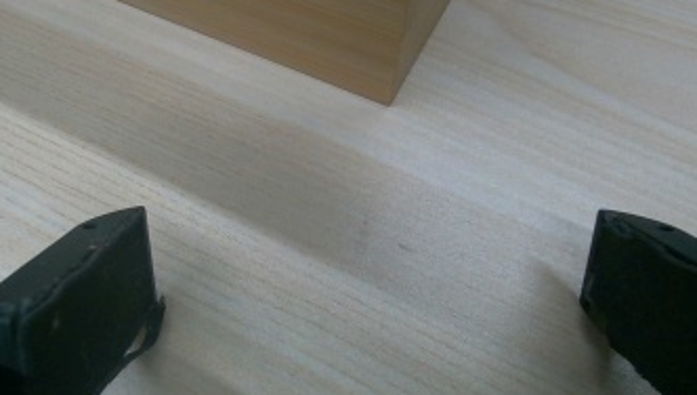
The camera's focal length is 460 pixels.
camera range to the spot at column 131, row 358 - 4 in.
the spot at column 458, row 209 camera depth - 4 in.
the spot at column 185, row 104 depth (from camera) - 5 in.
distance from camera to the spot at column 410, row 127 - 5 in.
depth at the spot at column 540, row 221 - 4 in.
